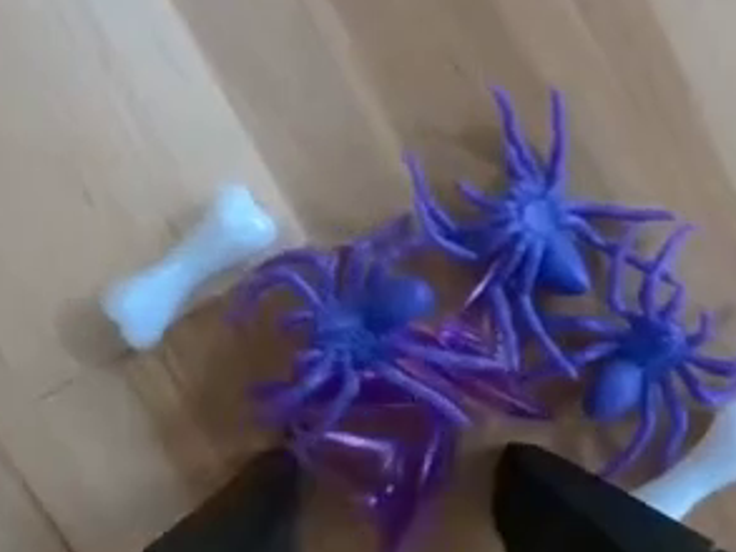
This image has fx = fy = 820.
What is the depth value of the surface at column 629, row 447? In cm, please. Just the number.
10.6
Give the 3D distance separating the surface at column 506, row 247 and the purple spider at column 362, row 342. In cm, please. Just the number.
2.2
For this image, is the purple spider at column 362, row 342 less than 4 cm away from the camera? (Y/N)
N
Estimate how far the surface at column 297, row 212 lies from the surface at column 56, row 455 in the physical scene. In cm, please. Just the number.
4.8
